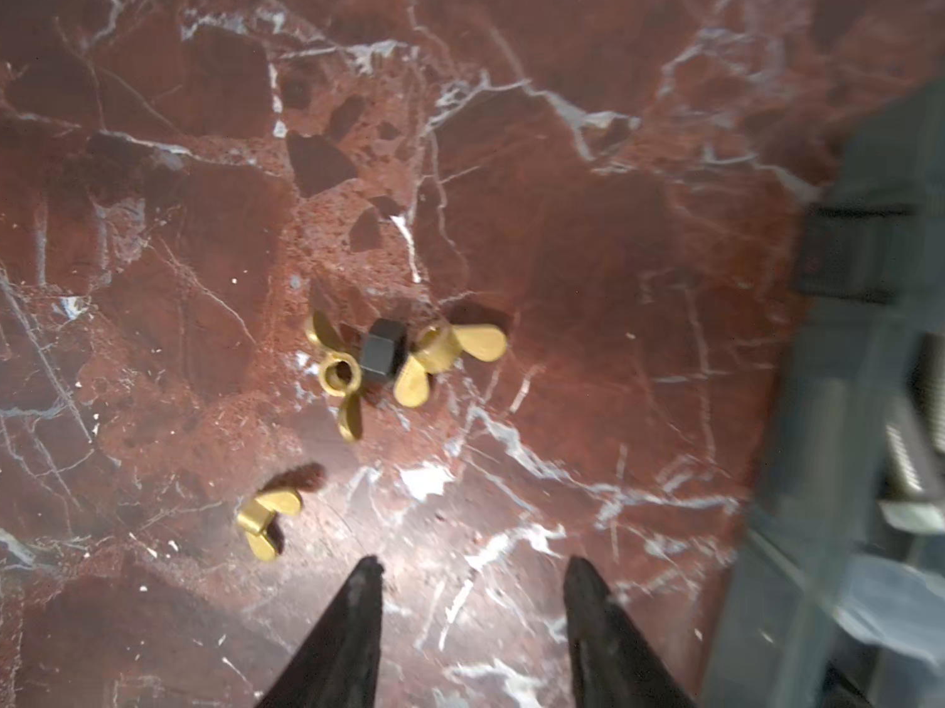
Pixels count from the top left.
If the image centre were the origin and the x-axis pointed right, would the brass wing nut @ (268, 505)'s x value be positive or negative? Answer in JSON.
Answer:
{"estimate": "negative"}
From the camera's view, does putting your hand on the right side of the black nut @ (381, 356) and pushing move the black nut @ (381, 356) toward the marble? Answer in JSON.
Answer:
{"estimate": "yes"}
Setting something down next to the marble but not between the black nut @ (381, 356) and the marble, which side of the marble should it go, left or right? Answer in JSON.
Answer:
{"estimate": "left"}
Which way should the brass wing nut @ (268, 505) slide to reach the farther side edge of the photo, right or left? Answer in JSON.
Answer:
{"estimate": "right"}
